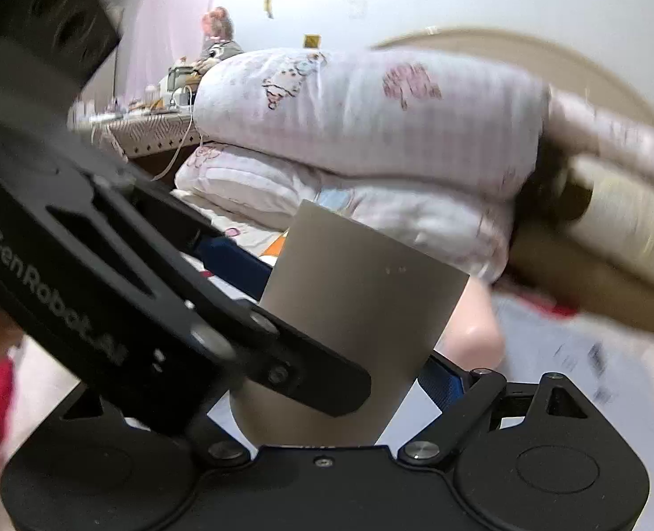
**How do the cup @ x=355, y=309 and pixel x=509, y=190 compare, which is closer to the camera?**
the cup @ x=355, y=309

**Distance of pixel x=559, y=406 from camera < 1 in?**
no

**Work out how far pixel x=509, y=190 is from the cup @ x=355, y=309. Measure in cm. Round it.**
45 cm

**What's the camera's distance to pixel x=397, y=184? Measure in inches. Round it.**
19 in

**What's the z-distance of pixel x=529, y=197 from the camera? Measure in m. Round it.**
0.56 m

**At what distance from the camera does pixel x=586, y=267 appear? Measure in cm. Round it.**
42 cm

